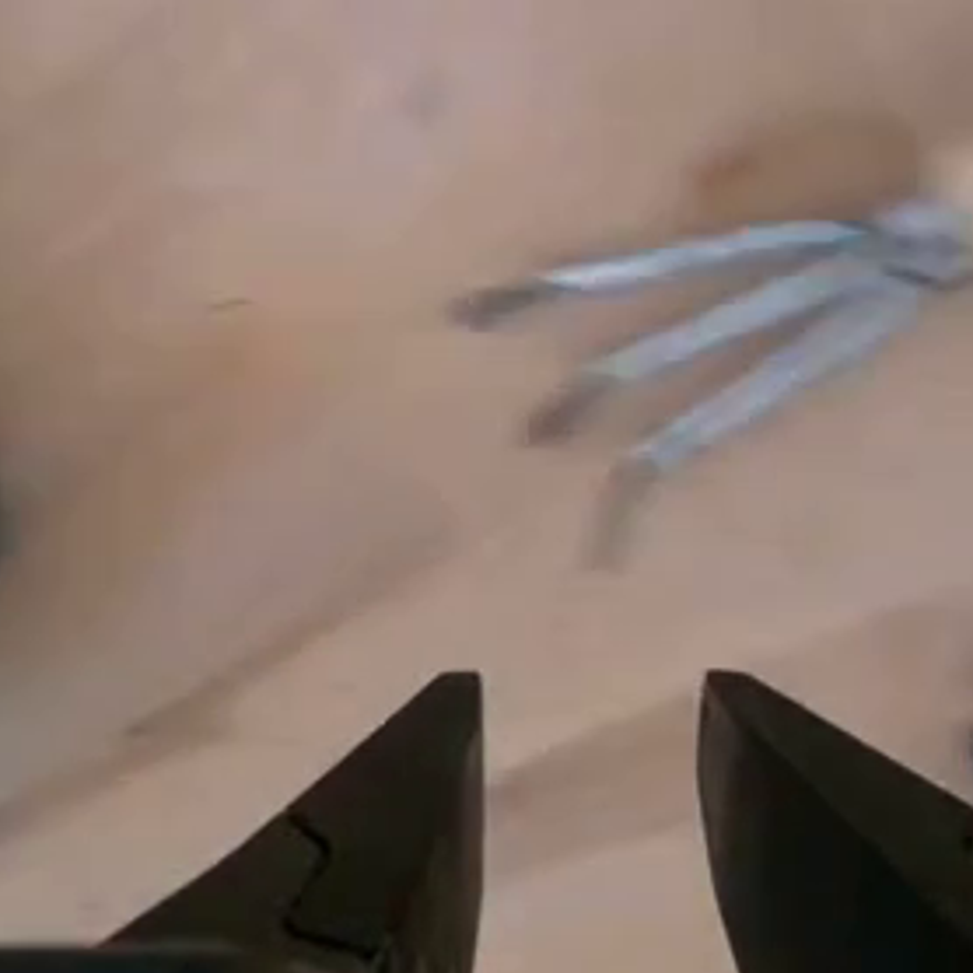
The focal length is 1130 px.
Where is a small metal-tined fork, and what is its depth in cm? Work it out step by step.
Pixel: (894, 257)
Endpoints: (529, 436), (933, 204)
Apparent size = sqrt((933 - 529)^2 + (436 - 204)^2) = 466 px
Physical size: about 7.0 cm
Distance from the camera = focal length * physical size / apparent size = 1130 * 7.0 / 466 = 17.0 cm
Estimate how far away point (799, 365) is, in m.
0.168
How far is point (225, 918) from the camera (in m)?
0.061
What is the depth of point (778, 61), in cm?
14.8
